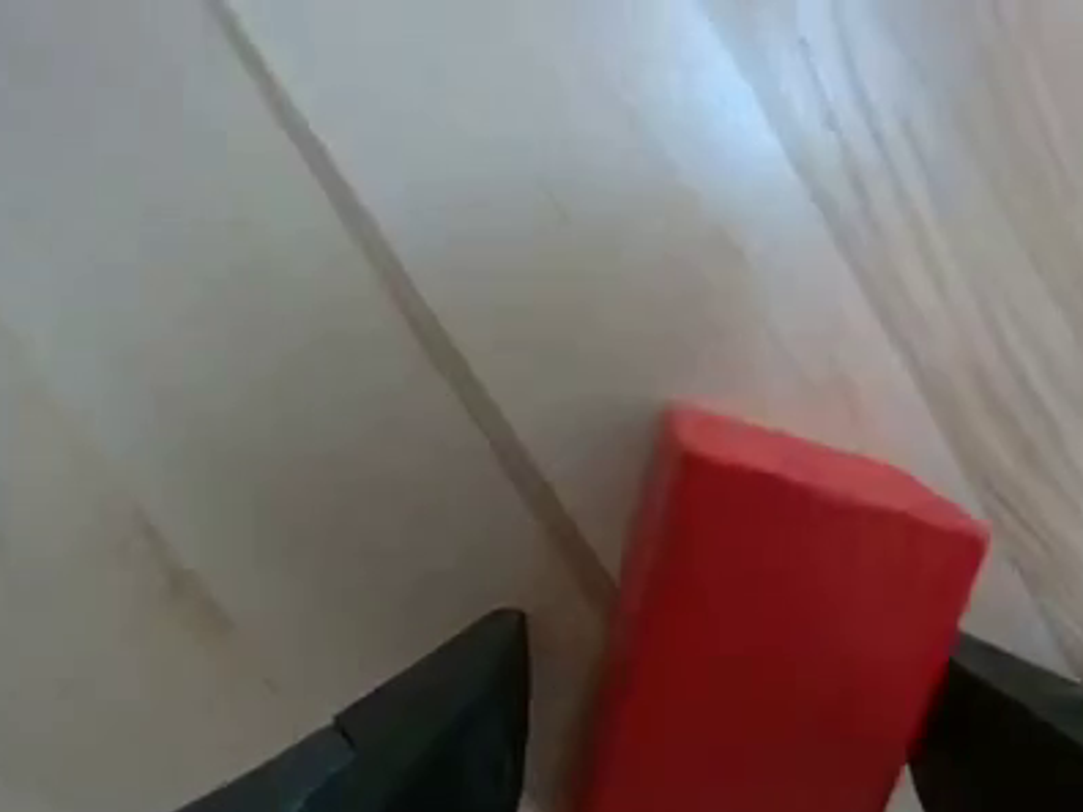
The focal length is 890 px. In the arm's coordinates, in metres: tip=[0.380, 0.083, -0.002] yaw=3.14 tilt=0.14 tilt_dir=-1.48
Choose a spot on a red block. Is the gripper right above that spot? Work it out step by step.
Red block: pixel (772, 684)
Spot straight below the gripper: (723, 648)
Error right in the picture ≈ 0.002 m
Error up in the picture ≈ 0.008 m, after correcting for the viewing angle (in raw pixels, the point is below the landing spot)
Picture right, in the arm's axes = (cos(yaw), sin(yaw)) = (cos(3.14), sin(3.14)) = (-1.000, 0.002)
Picture up, in the arm's axes = (-sin(yaw), cos(yaw)) = (-0.002, -1.000)
Move = error right × picture right + error up × picture up = 0.002 × (-1.000, 0.002) + 0.008 × (-0.002, -1.000) = (-0.002, -0.008) m
Target = tip + move = (0.380, 0.083) + (-0.002, -0.008) = (0.378, 0.075) m
Distance to move = √((-0.002)² + (-0.008)²) = 0.008 m
Lined up (within 0.02 m)? 0.008 < 0.02, so yes
